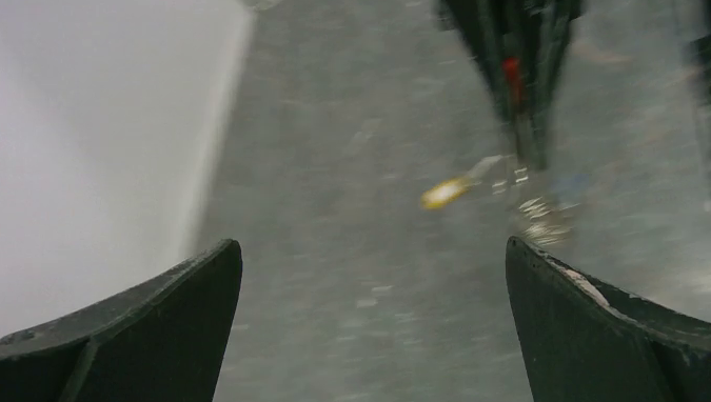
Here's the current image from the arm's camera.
<question>Which of the two, point (x=268, y=62) or point (x=101, y=193), is further from the camera?</question>
<answer>Point (x=268, y=62).</answer>
<question>Which of the two, point (x=328, y=173) or point (x=703, y=304), is further from the camera?</question>
<answer>Point (x=328, y=173).</answer>
<question>Which of the two, point (x=41, y=89) or point (x=679, y=36), is further from the camera?</question>
<answer>Point (x=41, y=89).</answer>
<question>Let me know the depth of point (x=439, y=178).</question>
<answer>54 cm.</answer>
<question>distance from point (x=679, y=36) to point (x=703, y=304)?</question>
<answer>28 cm.</answer>
<question>What's the length of the vector from point (x=439, y=178) to point (x=328, y=173)?</question>
<answer>17 cm.</answer>
<question>Determine the distance from point (x=101, y=193) to point (x=41, y=89).</question>
<answer>16 cm.</answer>
